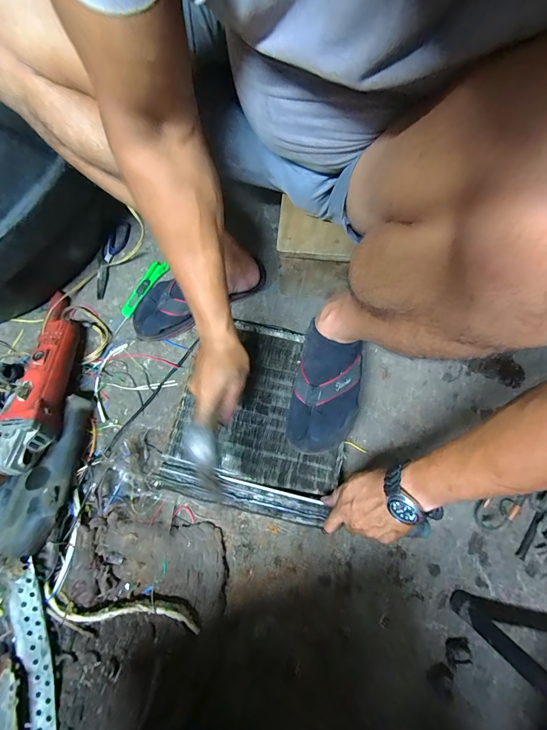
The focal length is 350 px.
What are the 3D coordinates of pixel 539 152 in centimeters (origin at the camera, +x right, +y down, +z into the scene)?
(10.6, -8.5, 14.0)

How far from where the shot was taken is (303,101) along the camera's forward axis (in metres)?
0.324

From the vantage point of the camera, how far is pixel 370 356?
655 millimetres

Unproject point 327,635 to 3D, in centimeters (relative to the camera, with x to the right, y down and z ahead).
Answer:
(7.8, 38.9, 50.9)

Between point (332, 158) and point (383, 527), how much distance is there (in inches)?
17.32

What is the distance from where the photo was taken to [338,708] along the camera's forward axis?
467 millimetres

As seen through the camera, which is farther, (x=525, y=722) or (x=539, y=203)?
(x=525, y=722)

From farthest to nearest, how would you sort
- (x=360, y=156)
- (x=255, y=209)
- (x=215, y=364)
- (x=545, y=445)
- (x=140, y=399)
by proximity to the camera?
(x=255, y=209) > (x=140, y=399) > (x=215, y=364) > (x=360, y=156) > (x=545, y=445)

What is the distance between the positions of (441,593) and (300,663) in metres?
0.231

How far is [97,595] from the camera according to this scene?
1.670 ft

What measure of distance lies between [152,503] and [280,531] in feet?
0.688

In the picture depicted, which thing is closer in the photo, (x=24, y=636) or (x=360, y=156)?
(x=360, y=156)

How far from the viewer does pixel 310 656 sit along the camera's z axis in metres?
0.497

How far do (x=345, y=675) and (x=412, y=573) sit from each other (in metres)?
0.166

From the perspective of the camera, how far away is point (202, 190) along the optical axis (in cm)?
38.7

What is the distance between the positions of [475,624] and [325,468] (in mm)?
289

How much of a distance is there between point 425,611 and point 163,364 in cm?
57.9

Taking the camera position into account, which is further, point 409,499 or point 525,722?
point 525,722

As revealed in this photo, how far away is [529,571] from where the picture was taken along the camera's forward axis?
0.547 meters

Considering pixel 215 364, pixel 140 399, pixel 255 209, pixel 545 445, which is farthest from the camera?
pixel 255 209

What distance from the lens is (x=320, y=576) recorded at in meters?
0.539

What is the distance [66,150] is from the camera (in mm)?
463

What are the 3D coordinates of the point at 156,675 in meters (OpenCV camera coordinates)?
(-0.162, 0.430, 0.490)
